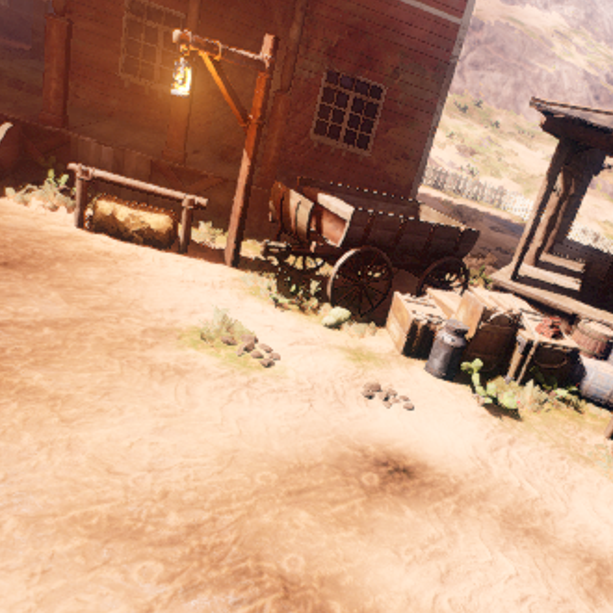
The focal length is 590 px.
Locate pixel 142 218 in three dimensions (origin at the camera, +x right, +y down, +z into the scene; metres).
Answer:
(-2.41, -1.26, 10.02)

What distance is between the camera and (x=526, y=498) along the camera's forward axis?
5.59 m

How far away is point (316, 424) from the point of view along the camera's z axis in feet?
20.2

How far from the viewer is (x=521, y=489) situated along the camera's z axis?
5.76 meters

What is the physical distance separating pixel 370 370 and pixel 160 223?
4.31 meters

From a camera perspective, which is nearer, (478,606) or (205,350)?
(478,606)

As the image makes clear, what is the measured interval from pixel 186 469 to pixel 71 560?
4.11 feet

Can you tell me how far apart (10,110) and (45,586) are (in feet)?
33.2

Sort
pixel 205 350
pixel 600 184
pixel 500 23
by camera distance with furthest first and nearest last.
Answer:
1. pixel 500 23
2. pixel 600 184
3. pixel 205 350

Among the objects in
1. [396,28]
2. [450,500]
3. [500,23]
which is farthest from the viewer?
[500,23]

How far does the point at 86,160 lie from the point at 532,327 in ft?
27.2

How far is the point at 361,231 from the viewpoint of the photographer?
9.03 meters

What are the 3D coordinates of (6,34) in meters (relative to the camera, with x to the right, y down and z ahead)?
(-10.26, -9.36, 25.11)

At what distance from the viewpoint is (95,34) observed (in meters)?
13.9

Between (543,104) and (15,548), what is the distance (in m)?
8.66

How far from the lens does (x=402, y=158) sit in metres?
14.5

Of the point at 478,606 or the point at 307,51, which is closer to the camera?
the point at 478,606

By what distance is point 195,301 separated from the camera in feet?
27.9

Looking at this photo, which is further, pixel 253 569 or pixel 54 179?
pixel 54 179

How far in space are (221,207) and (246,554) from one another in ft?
29.1

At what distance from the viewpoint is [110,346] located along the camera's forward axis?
22.1 feet

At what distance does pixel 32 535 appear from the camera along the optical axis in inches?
160

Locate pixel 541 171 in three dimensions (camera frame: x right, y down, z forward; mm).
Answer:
(14154, -7988, 35127)
